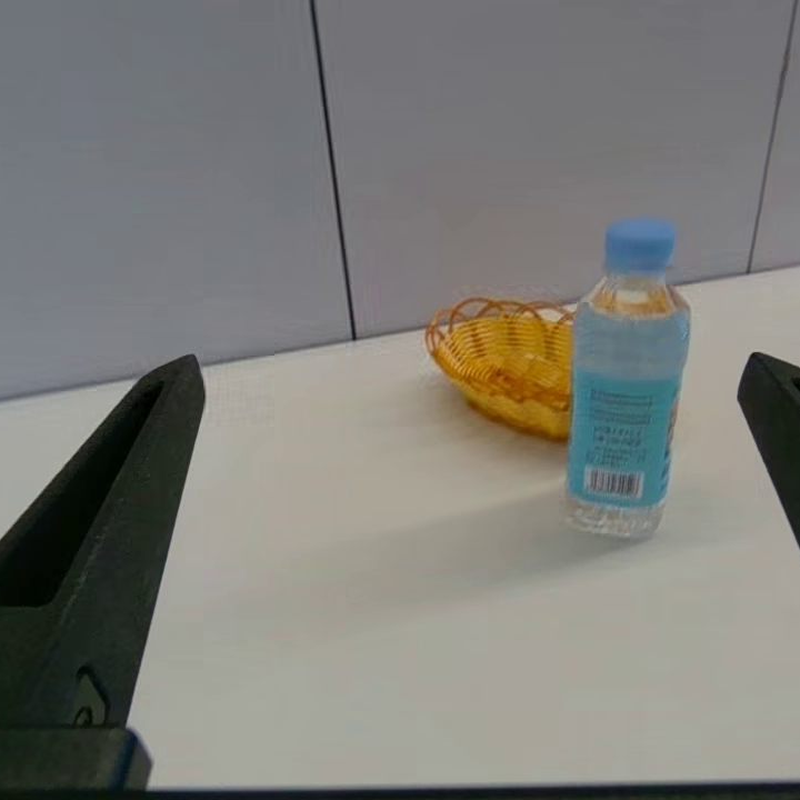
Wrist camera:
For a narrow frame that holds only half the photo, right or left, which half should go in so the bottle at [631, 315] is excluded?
left
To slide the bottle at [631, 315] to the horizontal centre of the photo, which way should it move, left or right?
left
